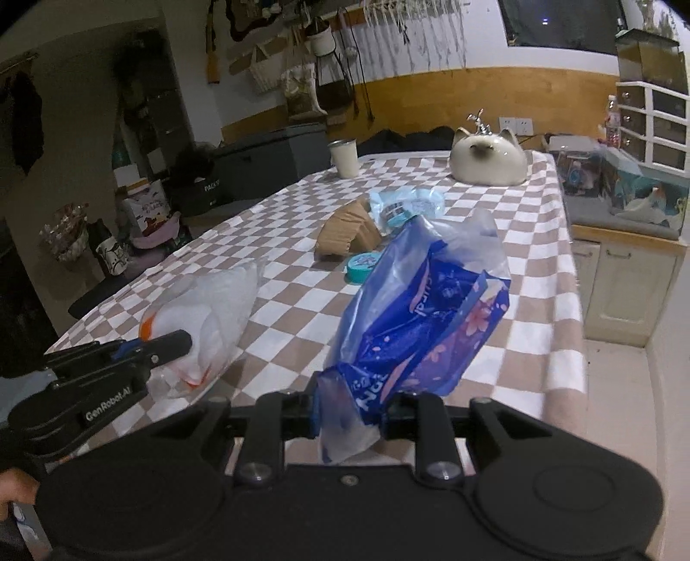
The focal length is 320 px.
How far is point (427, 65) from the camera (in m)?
1.288
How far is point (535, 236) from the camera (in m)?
0.383
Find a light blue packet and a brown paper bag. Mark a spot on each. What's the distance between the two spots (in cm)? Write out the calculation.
Light blue packet: at (406, 207), depth ≈ 40.6 cm
Brown paper bag: at (349, 231), depth ≈ 41.5 cm
Gap in the image plane ≈ 8.0 cm
Depth gap = 41.5 − 40.6 = 0.9 cm
Distance = √(gap in the image plane² + depth gap²) = √(8.0² + 0.9²) = 8.1 cm
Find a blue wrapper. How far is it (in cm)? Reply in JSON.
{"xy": [422, 319], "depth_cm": 12.5}
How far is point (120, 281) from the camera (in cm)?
165.7
